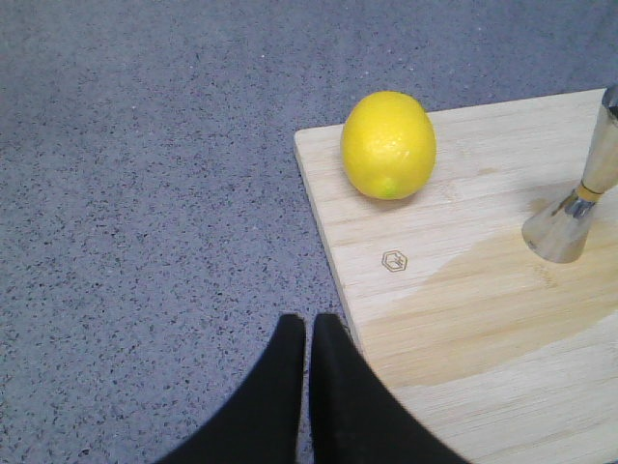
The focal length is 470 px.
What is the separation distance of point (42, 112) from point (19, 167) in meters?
0.065

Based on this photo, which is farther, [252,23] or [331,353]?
[252,23]

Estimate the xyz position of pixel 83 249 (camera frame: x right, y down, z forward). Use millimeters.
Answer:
(-158, 26, 334)

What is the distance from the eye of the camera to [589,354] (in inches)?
11.21

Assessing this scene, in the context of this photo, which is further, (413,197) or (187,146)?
(187,146)

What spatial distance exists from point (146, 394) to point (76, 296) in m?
0.085

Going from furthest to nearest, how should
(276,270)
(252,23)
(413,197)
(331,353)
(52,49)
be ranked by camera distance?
(252,23) > (52,49) > (413,197) > (276,270) > (331,353)

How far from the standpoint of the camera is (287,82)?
46.0 cm

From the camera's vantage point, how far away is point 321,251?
0.341m

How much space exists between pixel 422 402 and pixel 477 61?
365 millimetres

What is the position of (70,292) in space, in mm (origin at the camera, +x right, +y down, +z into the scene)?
(-156, 52, 314)

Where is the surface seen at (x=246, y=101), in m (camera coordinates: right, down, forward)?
(-0.058, -0.103, 0.440)

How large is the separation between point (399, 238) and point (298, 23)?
0.305m

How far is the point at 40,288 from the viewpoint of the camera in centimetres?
31.5

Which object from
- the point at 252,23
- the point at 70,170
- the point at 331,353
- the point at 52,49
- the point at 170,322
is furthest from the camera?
the point at 252,23

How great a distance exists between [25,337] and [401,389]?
22.7 centimetres

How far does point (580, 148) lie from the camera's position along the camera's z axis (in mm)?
395

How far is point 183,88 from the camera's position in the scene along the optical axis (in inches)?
17.59

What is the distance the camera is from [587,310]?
0.992 ft

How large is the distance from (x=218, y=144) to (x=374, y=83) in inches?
6.58

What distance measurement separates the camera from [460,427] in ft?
0.844

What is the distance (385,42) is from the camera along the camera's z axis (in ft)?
1.666
